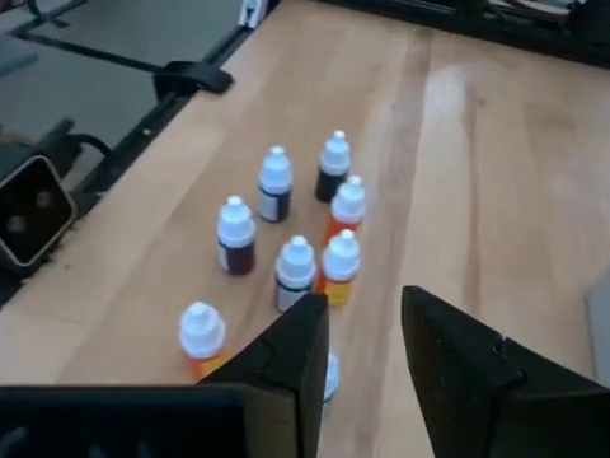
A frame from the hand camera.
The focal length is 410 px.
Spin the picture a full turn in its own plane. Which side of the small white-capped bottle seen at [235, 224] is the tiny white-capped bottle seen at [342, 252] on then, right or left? right
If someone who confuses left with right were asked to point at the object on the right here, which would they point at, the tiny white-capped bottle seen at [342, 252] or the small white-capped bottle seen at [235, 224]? the small white-capped bottle
